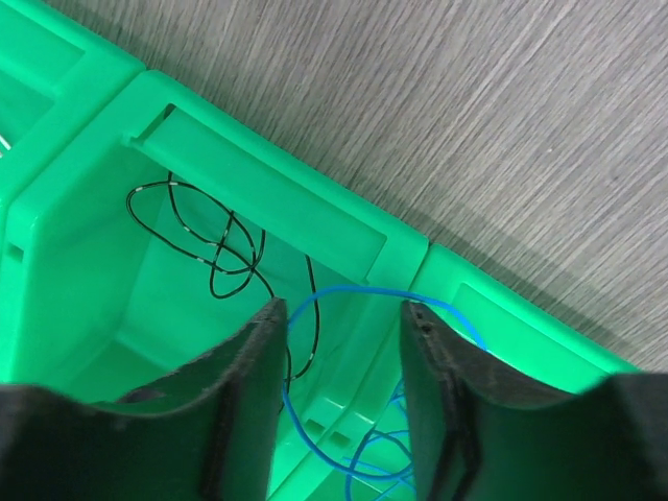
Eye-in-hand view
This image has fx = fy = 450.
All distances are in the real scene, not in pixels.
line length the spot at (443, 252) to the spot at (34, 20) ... 163 millimetres
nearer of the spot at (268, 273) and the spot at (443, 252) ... The spot at (443, 252)
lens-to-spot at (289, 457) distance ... 161 millimetres
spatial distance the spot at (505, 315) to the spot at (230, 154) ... 116 millimetres
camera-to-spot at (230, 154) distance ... 160 millimetres
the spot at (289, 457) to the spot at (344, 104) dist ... 134 millimetres
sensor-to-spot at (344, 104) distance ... 178 millimetres
